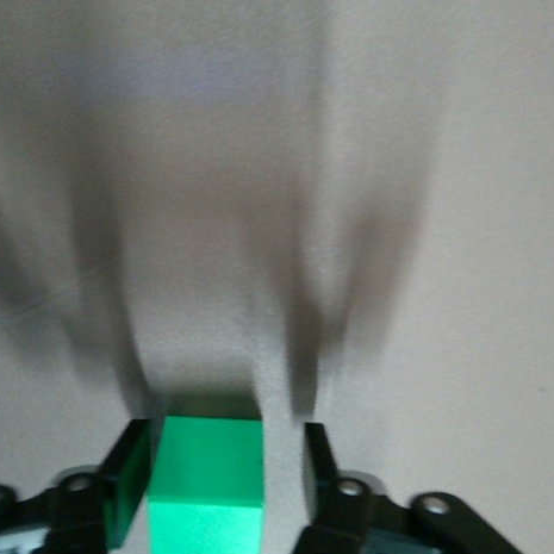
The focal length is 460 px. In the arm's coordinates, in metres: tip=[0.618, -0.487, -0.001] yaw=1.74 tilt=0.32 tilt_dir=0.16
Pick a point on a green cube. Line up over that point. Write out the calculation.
Green cube: pixel (209, 489)
Going straight down, the gripper lands at: (226, 465)
Gap right in the picture ≈ -0.003 m
Gap up in the picture ≈ 0.016 m (measured parallel to the ground, though from here the point appears below the landing spot)
Picture right, in the arm's axes = (cos(yaw), sin(yaw)) = (cos(1.74), sin(1.74)) = (-0.168, 0.986)
Picture up, in the arm's axes = (-sin(yaw), cos(yaw)) = (-0.986, -0.168)
Move = gap right × picture right + gap up × picture up = -0.003 × (-0.168, 0.986) + 0.016 × (-0.986, -0.168) = (-0.015, -0.006) m
Target = tip + move = (0.618, -0.487) + (-0.015, -0.006) = (0.603, -0.493) m
Distance to move = √((-0.015)² + (-0.006)²) = 0.016 m
Lined up before moving (within 0.02 m)? 0.016 < 0.02, so yes
